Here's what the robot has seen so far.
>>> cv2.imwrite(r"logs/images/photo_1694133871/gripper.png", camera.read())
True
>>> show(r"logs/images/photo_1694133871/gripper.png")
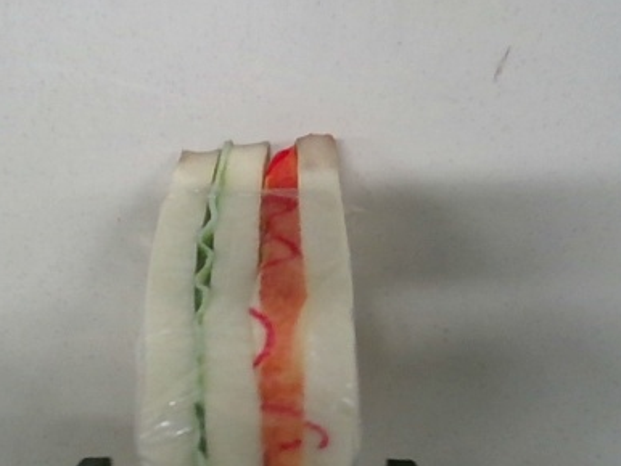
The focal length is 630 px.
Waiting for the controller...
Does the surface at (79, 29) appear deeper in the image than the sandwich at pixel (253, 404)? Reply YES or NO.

YES

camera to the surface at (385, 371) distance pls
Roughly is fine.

20cm

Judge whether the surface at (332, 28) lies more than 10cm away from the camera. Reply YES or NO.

YES

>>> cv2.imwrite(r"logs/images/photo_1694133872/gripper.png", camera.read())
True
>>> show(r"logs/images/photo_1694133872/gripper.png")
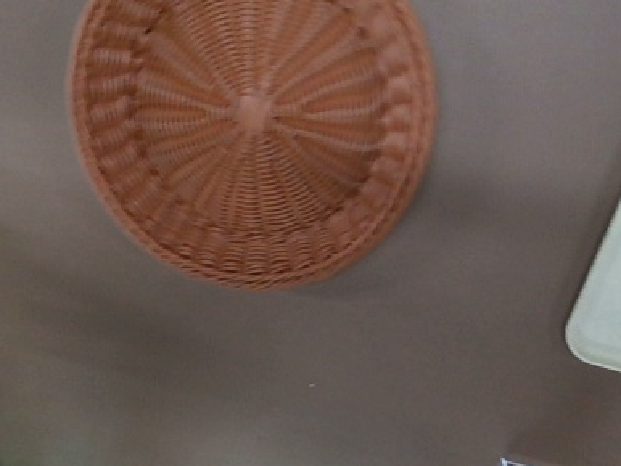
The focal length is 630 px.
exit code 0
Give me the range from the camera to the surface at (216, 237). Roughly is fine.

56cm

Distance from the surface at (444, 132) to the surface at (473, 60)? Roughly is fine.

6cm

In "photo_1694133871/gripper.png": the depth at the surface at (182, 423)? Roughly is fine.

12cm

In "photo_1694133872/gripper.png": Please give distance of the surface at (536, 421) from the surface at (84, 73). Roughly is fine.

52cm

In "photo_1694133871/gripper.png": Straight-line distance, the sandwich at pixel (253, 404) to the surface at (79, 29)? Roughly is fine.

12cm

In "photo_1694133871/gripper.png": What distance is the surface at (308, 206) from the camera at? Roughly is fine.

15cm

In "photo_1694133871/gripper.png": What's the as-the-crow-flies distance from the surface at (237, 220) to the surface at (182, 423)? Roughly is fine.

5cm

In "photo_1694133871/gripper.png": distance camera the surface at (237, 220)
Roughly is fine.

14cm

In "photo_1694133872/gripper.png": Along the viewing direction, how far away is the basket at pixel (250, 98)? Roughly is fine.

54cm

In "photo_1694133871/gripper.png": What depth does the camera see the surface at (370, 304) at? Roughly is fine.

20cm

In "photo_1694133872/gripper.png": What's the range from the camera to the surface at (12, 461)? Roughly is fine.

71cm

